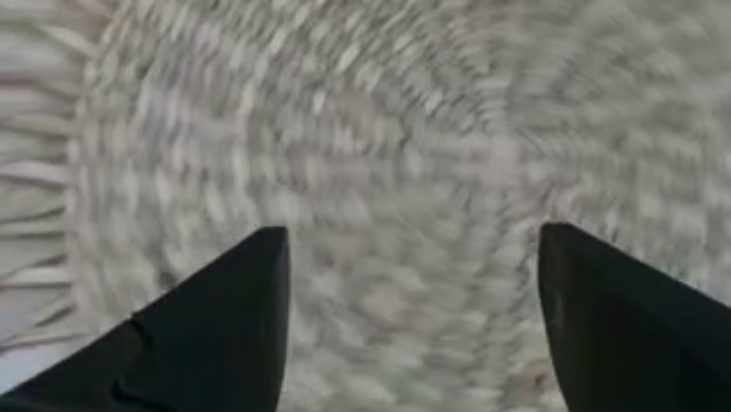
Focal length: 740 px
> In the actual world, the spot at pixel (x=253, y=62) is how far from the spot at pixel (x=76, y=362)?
Taking depth into account, the spot at pixel (x=253, y=62) and the spot at pixel (x=76, y=362) are 16.4 cm apart.
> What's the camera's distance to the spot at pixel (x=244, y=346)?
The spot at pixel (x=244, y=346) lies at roughly 8.0 cm from the camera.
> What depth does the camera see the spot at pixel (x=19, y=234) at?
Measured from the camera, the spot at pixel (x=19, y=234) is 19.0 cm away.
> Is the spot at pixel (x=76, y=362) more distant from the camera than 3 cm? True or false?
true
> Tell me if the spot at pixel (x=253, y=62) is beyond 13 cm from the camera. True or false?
true
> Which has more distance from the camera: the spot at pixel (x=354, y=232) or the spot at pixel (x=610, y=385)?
Comparing the spot at pixel (x=610, y=385) with the spot at pixel (x=354, y=232), the object at greater depth is the spot at pixel (x=354, y=232).
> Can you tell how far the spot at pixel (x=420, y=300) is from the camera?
The estimated depth of the spot at pixel (x=420, y=300) from the camera is 20.7 cm.
